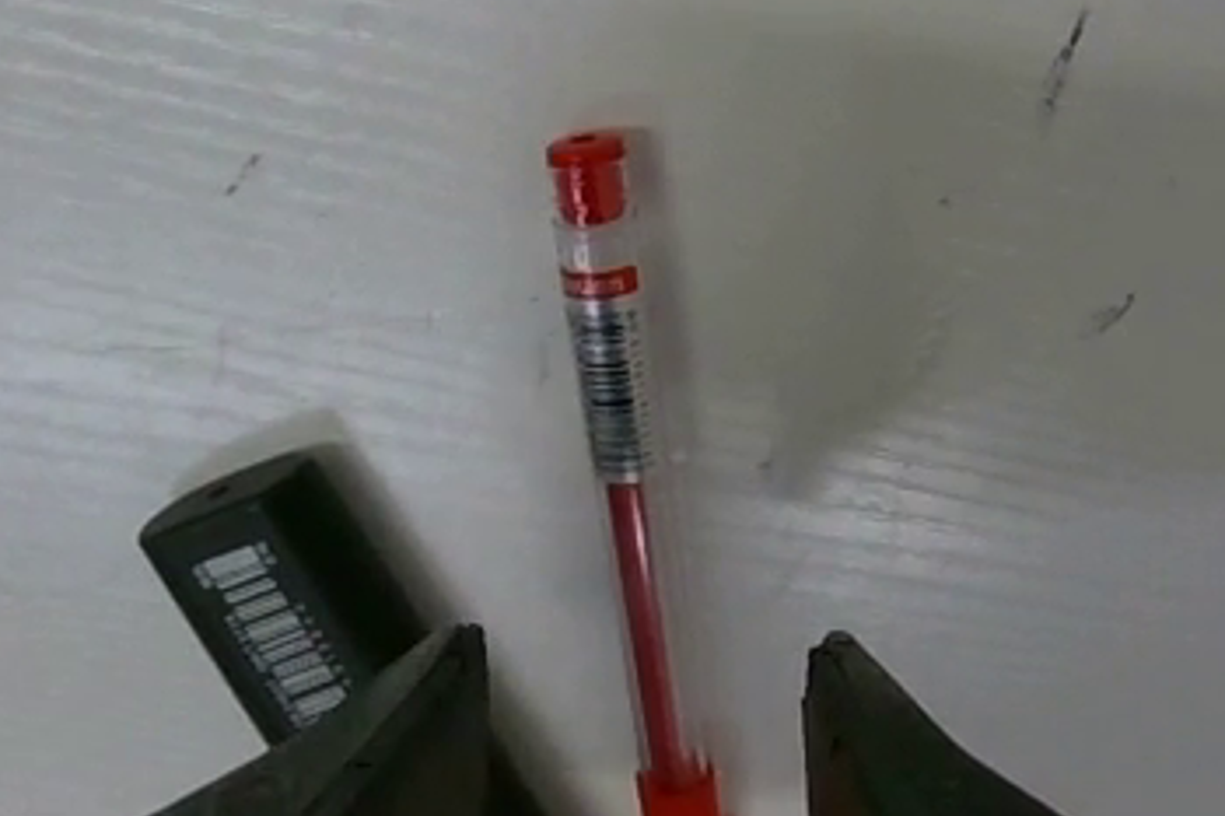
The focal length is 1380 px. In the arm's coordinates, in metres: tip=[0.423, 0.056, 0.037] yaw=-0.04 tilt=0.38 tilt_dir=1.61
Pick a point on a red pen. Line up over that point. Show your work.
Red pen: pixel (614, 400)
Spot straight below the gripper: (653, 568)
Gap right in the image ≈ -0.004 m
Gap up in the image ≈ 0.023 m
Image right, in the arm's axes = (cos(yaw), sin(yaw)) = (cos(-0.04), sin(-0.04)) = (0.999, -0.040)
Image up, in the arm's axes = (-sin(yaw), cos(yaw)) = (0.040, 0.999)
Move = gap right · image right + gap up · image up = -0.004 · (0.999, -0.040) + 0.023 · (0.040, 0.999) = (-0.003, 0.023) m
New position = tip + move = (0.423, 0.056) + (-0.003, 0.023) = (0.420, 0.079) m
Distance to move = √((-0.003)² + 0.023²) = 0.023 m
Lined up already (within 0.02 m)? 0.023 ≥ 0.02, so no
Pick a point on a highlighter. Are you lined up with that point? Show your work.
Highlighter: pixel (302, 607)
Spot straight below the gripper: (653, 568)
Gap right in the image ≈ -0.040 m
Gap up in the image ≈ -0.002 m
Image right, in the arm's axes = (cos(yaw), sin(yaw)) = (cos(-0.04), sin(-0.04)) = (0.999, -0.040)
Image up, in the arm's axes = (-sin(yaw), cos(yaw)) = (0.040, 0.999)
Move = gap right · image right + gap up · image up = -0.040 · (0.999, -0.040) + (-0.002) · (0.040, 0.999) = (-0.040, 0.000) m
New position = tip + move = (0.423, 0.056) + (-0.040, 0.000) = (0.383, 0.056) m
Distance to move = √((-0.040)² + 0.000²) = 0.040 m
Lined up (within 0.02 m)? 0.040 ≥ 0.02, so no
